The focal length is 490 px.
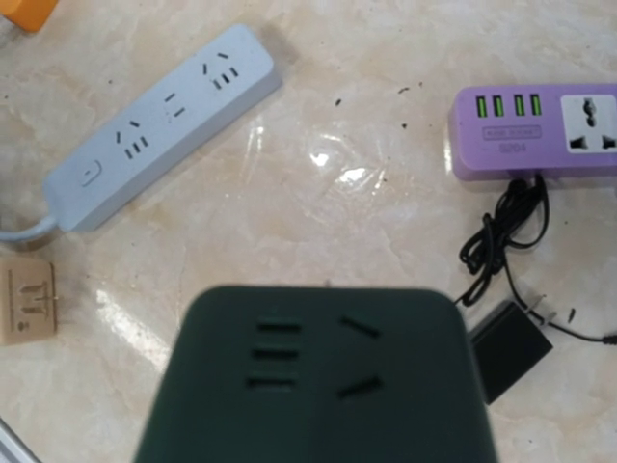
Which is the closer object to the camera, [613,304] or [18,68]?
[613,304]

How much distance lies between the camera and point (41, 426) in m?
0.32

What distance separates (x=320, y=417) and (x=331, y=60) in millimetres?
278

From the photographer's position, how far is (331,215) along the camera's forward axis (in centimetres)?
29.9

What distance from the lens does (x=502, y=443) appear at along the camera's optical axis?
0.882ft

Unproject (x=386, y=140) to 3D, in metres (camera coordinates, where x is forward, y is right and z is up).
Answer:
(0.298, 0.051, 0.056)

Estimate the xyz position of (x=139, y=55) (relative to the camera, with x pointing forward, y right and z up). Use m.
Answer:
(0.333, -0.119, 0.127)

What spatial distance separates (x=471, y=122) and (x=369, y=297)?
7.88 inches

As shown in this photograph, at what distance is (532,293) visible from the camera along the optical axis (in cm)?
27.5

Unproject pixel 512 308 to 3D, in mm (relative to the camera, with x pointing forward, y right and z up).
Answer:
(253, 113, -41)

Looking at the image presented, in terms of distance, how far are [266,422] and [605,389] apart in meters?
0.28

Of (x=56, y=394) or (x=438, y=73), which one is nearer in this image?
(x=438, y=73)

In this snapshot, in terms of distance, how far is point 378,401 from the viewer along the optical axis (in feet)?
0.23

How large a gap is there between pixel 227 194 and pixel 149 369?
0.413ft

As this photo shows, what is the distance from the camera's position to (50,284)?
32.2 centimetres

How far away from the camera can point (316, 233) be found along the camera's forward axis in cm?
30.0

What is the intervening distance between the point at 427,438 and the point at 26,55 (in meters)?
0.41

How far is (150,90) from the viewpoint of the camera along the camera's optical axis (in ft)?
0.98

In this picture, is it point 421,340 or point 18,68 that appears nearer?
point 421,340

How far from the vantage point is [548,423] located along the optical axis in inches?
10.45

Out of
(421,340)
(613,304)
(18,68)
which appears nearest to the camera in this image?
(421,340)

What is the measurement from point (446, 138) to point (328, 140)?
0.241 feet

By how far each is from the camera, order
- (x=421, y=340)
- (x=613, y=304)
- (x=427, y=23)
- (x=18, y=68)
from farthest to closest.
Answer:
(x=18, y=68) → (x=427, y=23) → (x=613, y=304) → (x=421, y=340)
